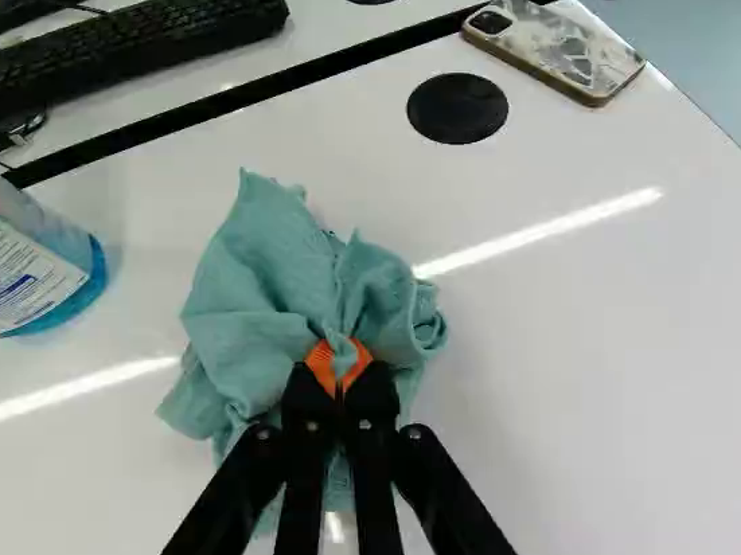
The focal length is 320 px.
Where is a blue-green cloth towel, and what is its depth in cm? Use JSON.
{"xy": [280, 285], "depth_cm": 15.4}
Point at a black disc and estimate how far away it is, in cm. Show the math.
Pixel: (453, 109)
Edges: (406, 108), (507, 108)
Apparent size = 507 - 406 = 101 px
Real size ≈ 9.0 cm
Distance from the camera = focal length * real size / apparent size = 320 * 9.0 / 101 = 28.5 cm
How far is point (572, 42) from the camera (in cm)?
29.8
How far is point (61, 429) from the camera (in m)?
0.224
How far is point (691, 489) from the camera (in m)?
0.173
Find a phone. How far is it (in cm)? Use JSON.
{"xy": [585, 63], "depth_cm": 28.7}
